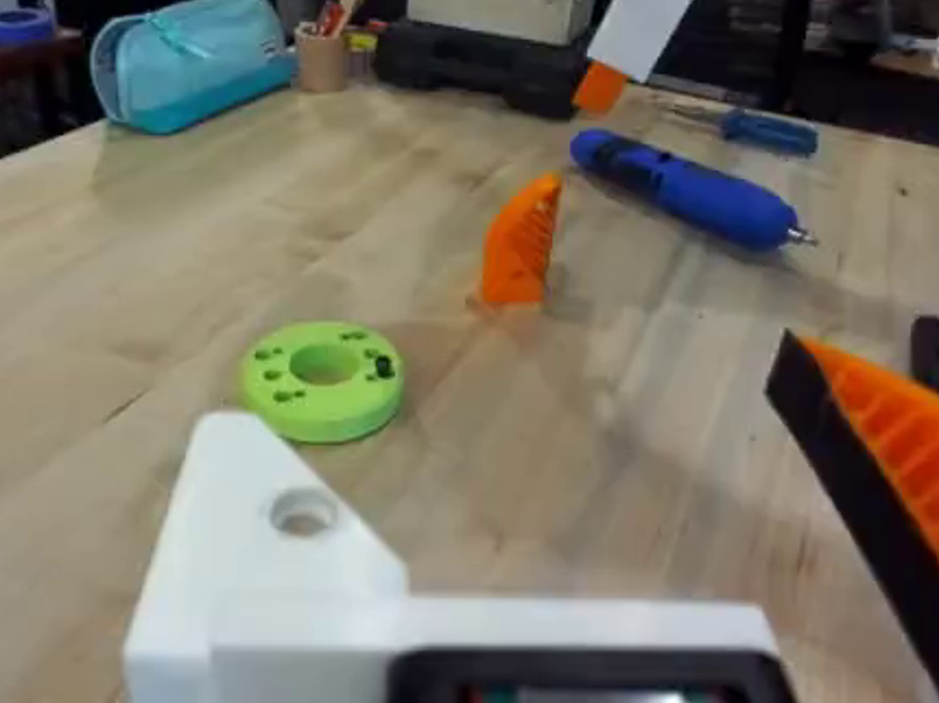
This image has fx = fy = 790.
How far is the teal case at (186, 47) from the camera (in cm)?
70.7
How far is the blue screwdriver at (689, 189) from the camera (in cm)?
64.9
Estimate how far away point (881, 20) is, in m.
1.719
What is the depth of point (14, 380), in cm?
44.0
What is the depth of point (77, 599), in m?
0.330
